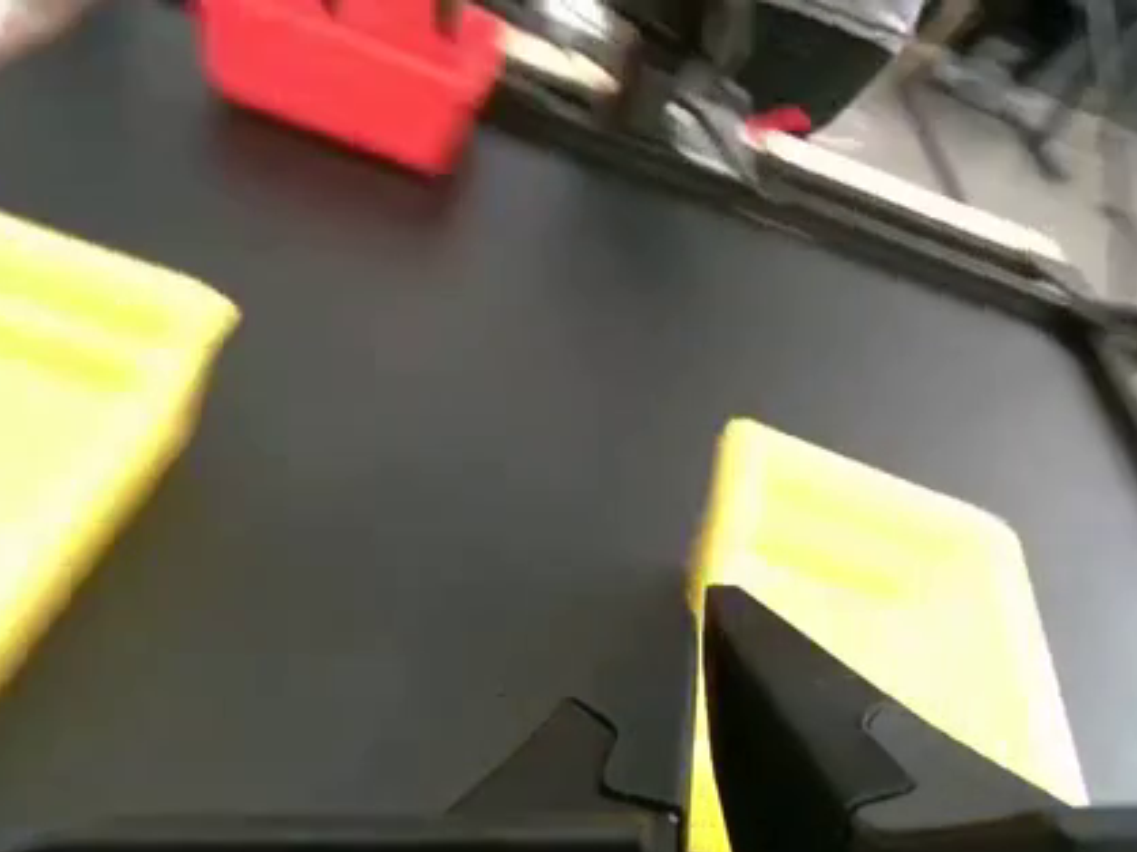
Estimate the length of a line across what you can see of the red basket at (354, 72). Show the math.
Real size ≈ 15.3 cm
Opposite edges: (218, 87), (488, 87)
Size in the image = 488 - 218 = 270 px
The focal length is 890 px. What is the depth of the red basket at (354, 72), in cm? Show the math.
Depth = focal length * real size / size in the image = 890 * 15.3 / 270 = 50.4 cm
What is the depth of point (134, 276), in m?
0.292
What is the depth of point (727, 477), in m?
0.329
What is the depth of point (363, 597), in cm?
30.1
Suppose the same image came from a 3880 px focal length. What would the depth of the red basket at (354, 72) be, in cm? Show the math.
Depth = focal length * real size / size in the image = 3880 * 15.3 / 270 = 219.9 cm
